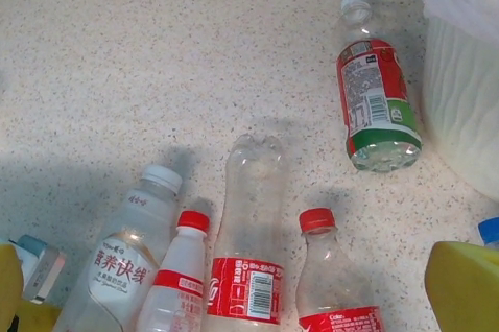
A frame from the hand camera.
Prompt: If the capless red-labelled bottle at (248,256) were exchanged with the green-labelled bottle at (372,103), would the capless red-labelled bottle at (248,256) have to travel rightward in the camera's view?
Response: yes

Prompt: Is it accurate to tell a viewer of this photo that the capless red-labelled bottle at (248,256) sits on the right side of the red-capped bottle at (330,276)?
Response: no

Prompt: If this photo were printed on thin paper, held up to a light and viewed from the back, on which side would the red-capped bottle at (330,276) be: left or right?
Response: left

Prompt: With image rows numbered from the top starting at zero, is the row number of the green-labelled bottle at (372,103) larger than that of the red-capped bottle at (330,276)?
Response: no

